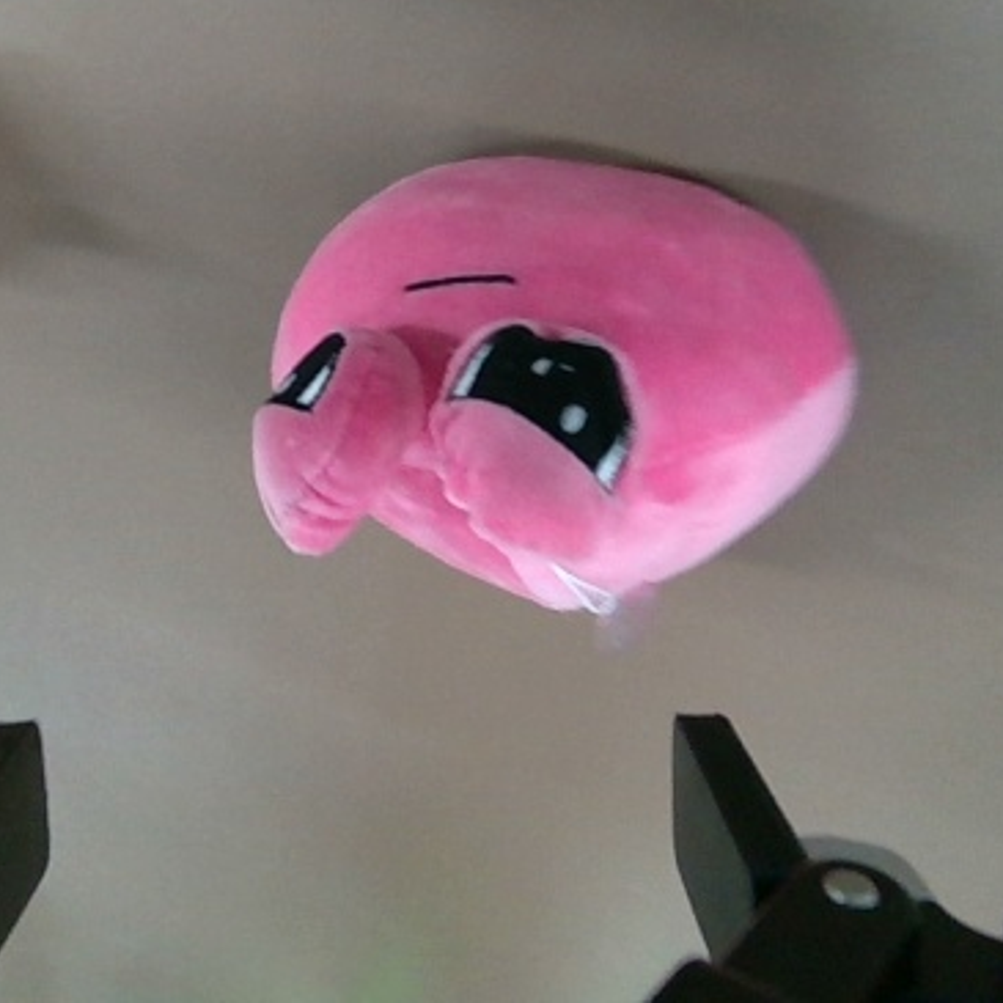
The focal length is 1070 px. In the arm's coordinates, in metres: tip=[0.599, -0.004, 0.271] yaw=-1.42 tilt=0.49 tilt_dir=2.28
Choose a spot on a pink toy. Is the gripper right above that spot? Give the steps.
Pink toy: at (578, 372)
Going straight down, the gripper lands at: (540, 479)
Offset right in the picture ≈ 0.001 m
Offset up in the picture ≈ 0.017 m
Picture right, in the arm's axes = (cos(yaw), sin(yaw)) = (cos(-1.42), sin(-1.42)) = (0.150, -0.989)
Picture up, in the arm's axes = (-sin(yaw), cos(yaw)) = (0.989, 0.150)
Move = offset right × picture right + offset up × picture up = 0.001 × (0.150, -0.989) + 0.017 × (0.989, 0.150) = (0.017, 0.002) m
New position = tip + move = (0.599, -0.004) + (0.017, 0.002) = (0.616, -0.002) m
Distance to move = √(0.017² + 0.002²) = 0.017 m
Lined up (within 0.02 m)? 0.017 < 0.02, so yes
